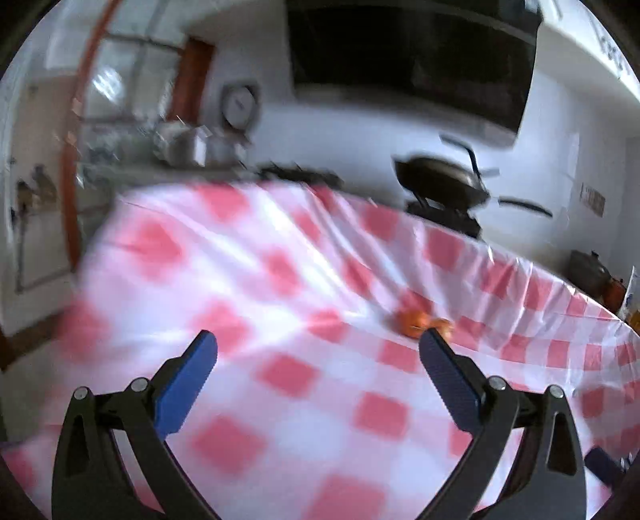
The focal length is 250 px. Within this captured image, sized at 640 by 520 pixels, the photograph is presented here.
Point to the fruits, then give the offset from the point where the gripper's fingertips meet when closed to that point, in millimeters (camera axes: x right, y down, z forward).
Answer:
(420, 322), offset (153, 54, 213)

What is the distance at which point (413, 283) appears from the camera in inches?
14.98

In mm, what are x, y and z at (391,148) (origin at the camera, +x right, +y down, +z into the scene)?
(280, -451, 865)

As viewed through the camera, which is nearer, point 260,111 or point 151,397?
point 151,397

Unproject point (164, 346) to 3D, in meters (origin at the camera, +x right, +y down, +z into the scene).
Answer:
(-0.148, 0.079, 0.193)

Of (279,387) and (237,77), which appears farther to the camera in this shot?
(237,77)

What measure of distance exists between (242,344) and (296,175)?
22.10 inches

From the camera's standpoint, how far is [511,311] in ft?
1.020

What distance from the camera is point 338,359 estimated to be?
0.293 metres

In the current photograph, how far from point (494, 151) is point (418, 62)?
43.6 cm

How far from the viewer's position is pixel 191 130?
0.753 metres

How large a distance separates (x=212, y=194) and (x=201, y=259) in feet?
0.232

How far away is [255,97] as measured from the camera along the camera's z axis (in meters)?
0.896

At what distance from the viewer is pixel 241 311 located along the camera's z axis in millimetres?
262

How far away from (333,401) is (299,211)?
0.870ft

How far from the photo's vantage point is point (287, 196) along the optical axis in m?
0.355

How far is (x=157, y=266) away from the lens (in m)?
0.187

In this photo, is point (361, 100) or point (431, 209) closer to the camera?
point (431, 209)
